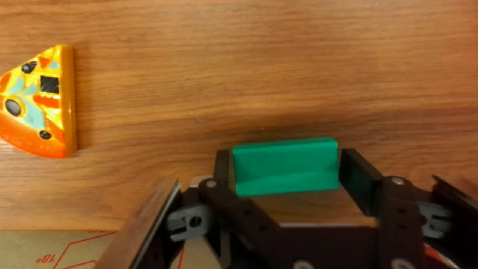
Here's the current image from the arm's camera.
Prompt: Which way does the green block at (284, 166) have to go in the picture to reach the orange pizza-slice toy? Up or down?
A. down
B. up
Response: B

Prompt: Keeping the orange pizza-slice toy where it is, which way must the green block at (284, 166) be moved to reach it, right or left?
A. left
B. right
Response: A

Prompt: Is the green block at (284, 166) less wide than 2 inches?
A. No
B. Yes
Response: B

